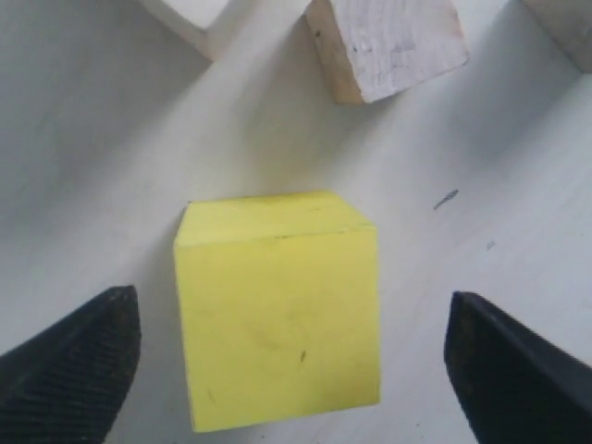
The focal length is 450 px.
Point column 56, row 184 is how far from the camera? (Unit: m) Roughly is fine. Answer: 0.17
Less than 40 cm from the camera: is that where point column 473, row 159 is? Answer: yep
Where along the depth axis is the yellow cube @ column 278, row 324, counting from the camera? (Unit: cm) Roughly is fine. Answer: 13
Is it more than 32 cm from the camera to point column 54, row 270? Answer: nope
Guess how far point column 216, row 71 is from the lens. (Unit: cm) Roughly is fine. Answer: 17
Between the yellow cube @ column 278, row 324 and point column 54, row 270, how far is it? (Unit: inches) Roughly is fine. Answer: 4
